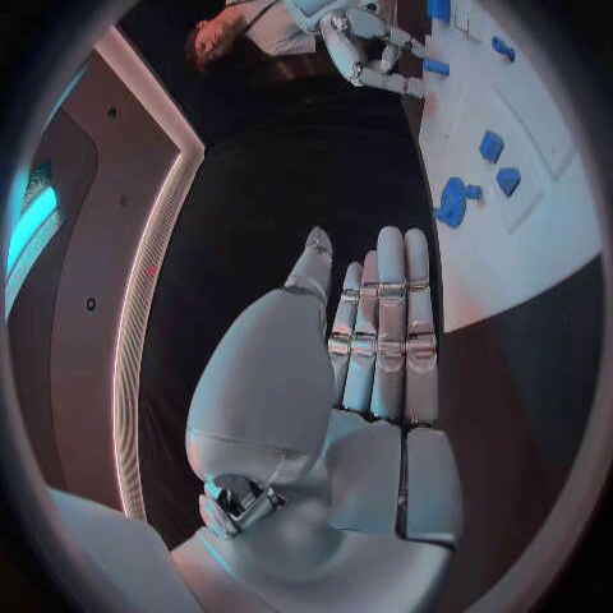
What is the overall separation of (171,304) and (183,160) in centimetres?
124.9

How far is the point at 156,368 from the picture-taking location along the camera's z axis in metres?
0.958

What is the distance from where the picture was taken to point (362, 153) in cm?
66.5

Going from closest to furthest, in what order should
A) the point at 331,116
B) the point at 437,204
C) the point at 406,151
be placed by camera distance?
the point at 437,204 < the point at 406,151 < the point at 331,116

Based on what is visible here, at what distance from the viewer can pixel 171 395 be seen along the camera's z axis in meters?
0.840

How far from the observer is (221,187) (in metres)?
1.038

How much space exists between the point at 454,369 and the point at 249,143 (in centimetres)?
150.8

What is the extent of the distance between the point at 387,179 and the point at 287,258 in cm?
49.8

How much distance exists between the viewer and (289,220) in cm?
73.3

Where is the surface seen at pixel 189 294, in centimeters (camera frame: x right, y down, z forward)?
(-74.1, -6.6, 92.4)

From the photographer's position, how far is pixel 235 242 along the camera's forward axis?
84.0 centimetres

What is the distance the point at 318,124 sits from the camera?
0.808 metres

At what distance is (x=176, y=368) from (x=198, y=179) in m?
1.353

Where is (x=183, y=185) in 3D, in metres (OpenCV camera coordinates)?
(-1.258, -0.978, 1.297)

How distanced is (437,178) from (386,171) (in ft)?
1.509

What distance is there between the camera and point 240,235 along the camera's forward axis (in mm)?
837

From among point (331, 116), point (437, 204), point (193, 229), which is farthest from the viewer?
point (193, 229)

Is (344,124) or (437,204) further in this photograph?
(344,124)

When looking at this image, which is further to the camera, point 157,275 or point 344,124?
point 157,275

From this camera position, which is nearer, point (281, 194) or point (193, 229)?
point (281, 194)

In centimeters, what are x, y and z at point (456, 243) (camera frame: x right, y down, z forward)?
(22.6, -7.9, 20.1)

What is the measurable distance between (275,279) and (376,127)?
2.688 ft

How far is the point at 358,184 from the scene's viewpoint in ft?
2.109
